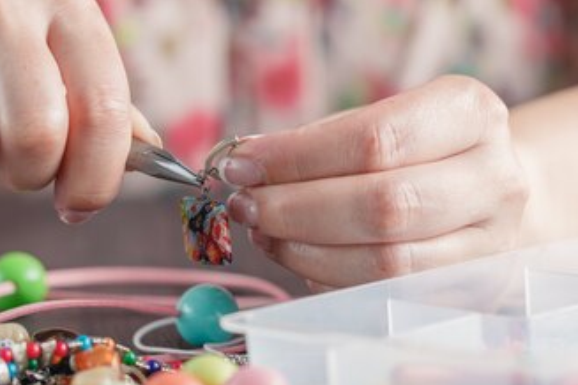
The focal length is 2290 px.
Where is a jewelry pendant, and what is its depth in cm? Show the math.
Location: (205, 230)
Edges: (191, 196), (218, 264)
Size in pixels = sqrt((218 - 191)**2 + (264 - 196)**2) = 73 px
Physical size ~ 2.8 cm
Distance from the camera = focal length * physical size / size in pixels = 2290 * 2.8 / 73 = 87.8 cm
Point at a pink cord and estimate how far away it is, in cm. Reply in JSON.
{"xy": [62, 299], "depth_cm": 100.4}
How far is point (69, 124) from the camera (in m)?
0.867
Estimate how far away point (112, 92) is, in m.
0.866
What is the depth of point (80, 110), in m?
0.864
